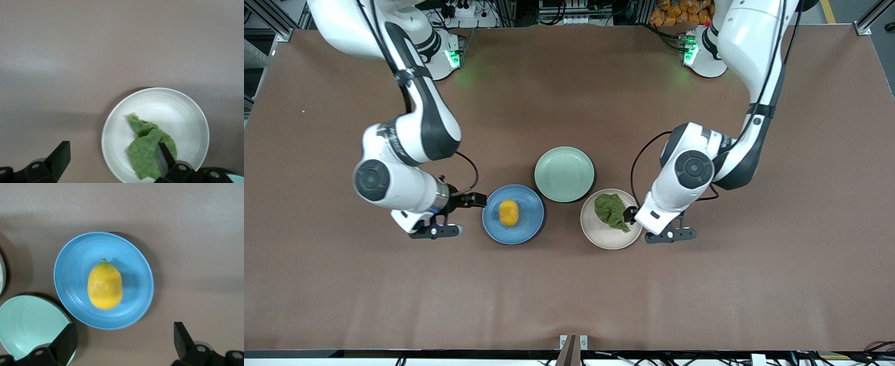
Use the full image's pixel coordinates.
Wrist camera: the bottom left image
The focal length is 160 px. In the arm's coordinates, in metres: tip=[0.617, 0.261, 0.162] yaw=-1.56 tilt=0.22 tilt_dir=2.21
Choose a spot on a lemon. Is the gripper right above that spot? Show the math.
Lemon: pixel (105, 285)
Where the gripper would land: (144, 278)
Gap right in the picture ≈ -0.060 m
Gap up in the picture ≈ -0.001 m
Picture right, in the arm's axes = (cos(yaw), sin(yaw)) = (cos(-1.56), sin(-1.56)) = (0.011, -1.000)
Picture up, in the arm's axes = (-sin(yaw), cos(yaw)) = (1.000, 0.011)
Move = gap right * picture right + gap up * picture up = -0.060 * (0.011, -1.000) + (-0.001) * (1.000, 0.011) = (-0.002, 0.060) m
New position = tip + move = (0.617, 0.261) + (-0.002, 0.060) = (0.615, 0.321) m
Distance to move = sqrt((-0.002)^2 + 0.060^2) = 0.060 m
Lined up (within 0.02 m)? 0.060 >= 0.02, so no
